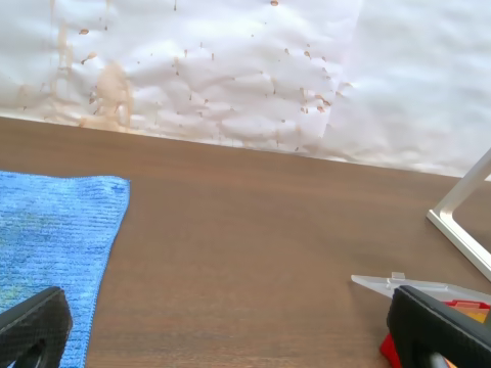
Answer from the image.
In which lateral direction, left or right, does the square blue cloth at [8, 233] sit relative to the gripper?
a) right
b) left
b

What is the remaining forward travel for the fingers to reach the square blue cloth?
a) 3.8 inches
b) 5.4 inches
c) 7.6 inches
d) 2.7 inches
c

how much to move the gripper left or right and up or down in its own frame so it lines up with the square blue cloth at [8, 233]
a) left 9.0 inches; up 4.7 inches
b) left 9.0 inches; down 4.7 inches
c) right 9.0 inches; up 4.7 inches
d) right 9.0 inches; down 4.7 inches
b

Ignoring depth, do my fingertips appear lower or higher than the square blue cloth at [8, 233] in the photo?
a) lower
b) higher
a

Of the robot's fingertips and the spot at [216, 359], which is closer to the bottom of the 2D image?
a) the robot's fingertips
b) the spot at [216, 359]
b

